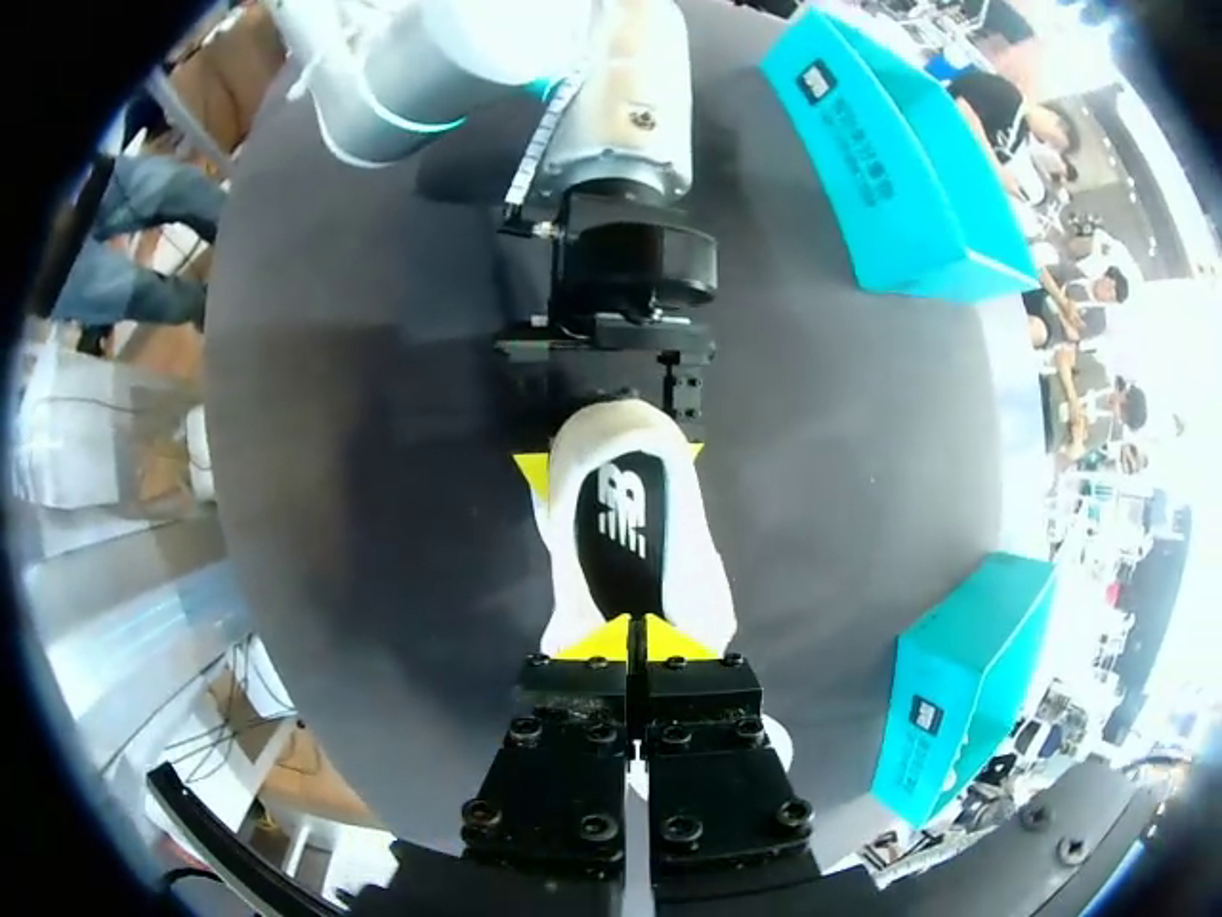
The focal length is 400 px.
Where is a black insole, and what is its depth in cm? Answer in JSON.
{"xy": [621, 501], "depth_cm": 24.6}
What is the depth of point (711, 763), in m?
0.060
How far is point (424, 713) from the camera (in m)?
0.252
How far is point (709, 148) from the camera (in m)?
0.297
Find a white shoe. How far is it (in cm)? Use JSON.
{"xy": [608, 438], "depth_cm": 17.9}
